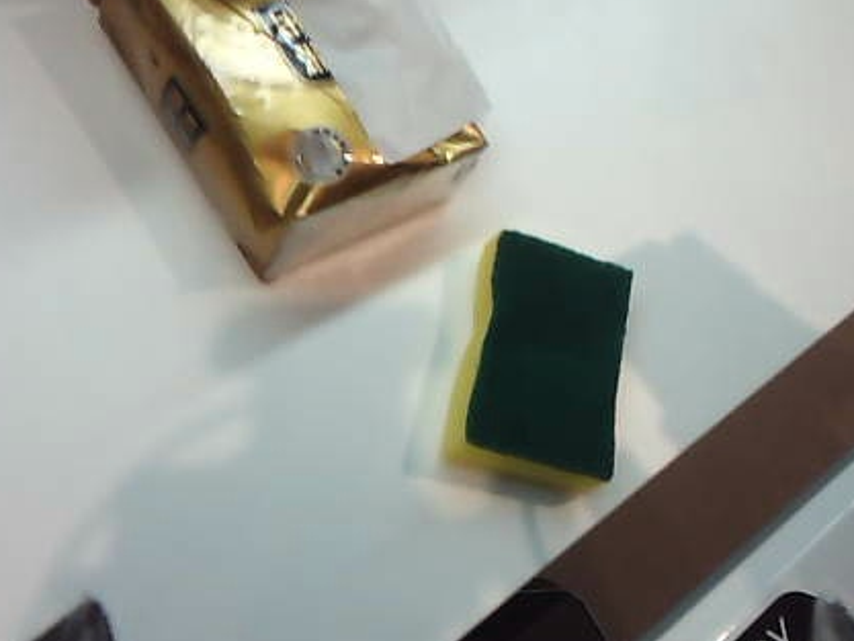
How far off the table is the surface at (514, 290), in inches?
around 1.1 inches
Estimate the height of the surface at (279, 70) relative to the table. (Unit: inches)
around 2.4 inches
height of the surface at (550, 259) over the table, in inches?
around 1.1 inches
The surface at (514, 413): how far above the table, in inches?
around 1.2 inches
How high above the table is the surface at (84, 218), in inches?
around 0.0 inches
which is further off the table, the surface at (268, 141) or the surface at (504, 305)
the surface at (268, 141)
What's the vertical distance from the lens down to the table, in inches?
around 14.9 inches
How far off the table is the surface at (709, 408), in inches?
around 0.0 inches
